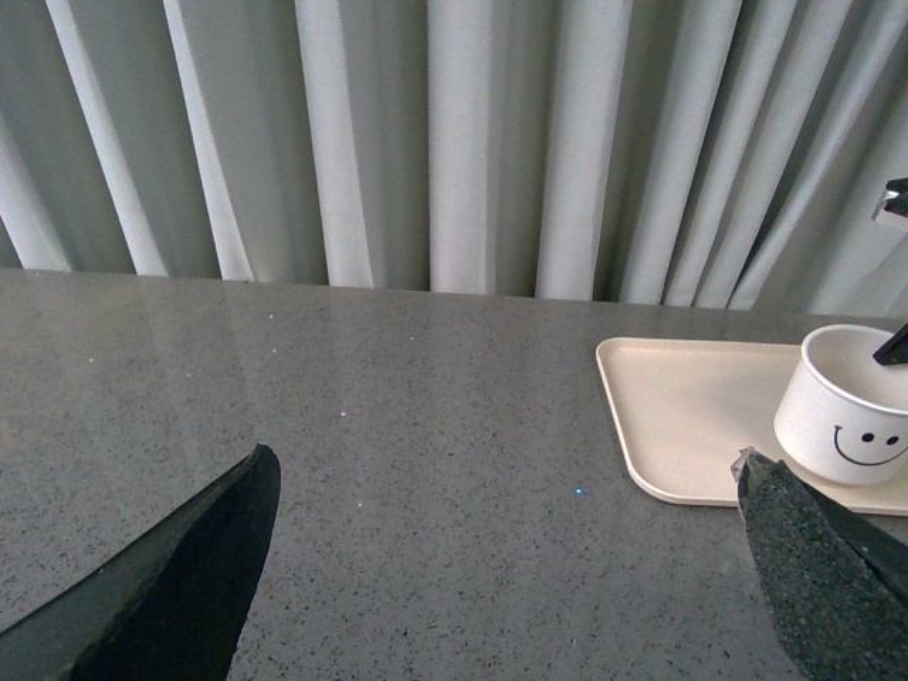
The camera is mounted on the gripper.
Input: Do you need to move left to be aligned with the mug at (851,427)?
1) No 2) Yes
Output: 1) No
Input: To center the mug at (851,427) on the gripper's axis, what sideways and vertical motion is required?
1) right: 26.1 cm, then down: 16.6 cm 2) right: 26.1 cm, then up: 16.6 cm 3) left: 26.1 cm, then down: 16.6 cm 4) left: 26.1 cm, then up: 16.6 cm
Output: 1) right: 26.1 cm, then down: 16.6 cm
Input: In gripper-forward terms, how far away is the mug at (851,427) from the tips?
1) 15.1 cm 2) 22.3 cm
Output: 2) 22.3 cm
